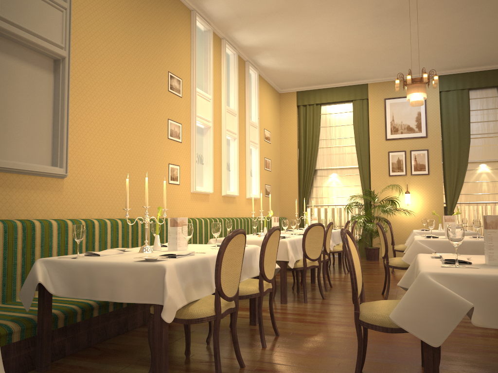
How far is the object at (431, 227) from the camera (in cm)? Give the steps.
Opposite edges: (430, 219), (431, 238)
Physical size ≈ 23.1 cm
Size in the image = √((431 - 430)² + (238 - 219)²) = 19 px
Focal length ≈ 430 px
Depth = focal length · physical size / size in the image = 430 · 23.1 / 19 = 522.8 cm
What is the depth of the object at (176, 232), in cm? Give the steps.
Opposite edges: (177, 217), (177, 250)
Physical size ≈ 27.7 cm
Size in the image = 250 - 217 = 33 px
Depth = focal length · physical size / size in the image = 430 · 27.7 / 33 = 360.9 cm
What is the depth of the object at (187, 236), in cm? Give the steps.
Opposite edges: (187, 223), (187, 247)
Physical size ≈ 18.6 cm
Size in the image = 247 - 223 = 24 px
Depth = focal length · physical size / size in the image = 430 · 18.6 / 24 = 333.3 cm
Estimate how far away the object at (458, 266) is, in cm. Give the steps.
Opposite edges: (441, 265), (479, 267)
Physical size ≈ 20.2 cm
Size in the image = √((479 - 441)² + (267 - 265)²) = 38 px
Depth = focal length · physical size / size in the image = 430 · 20.2 / 38 = 228.6 cm
